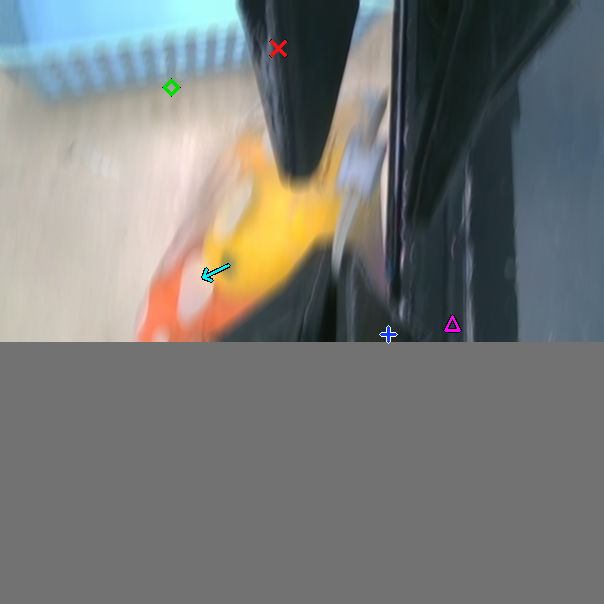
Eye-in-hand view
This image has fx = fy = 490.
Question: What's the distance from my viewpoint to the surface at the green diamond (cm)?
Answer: 41.5

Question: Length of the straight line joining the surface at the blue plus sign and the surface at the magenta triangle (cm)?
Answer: 35.0

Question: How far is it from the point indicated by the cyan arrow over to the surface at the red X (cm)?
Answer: 14.8

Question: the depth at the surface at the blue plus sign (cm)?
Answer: 7.9

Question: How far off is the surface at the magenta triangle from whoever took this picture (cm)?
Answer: 39.5

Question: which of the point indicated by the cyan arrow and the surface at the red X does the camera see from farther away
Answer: point indicated by the cyan arrow

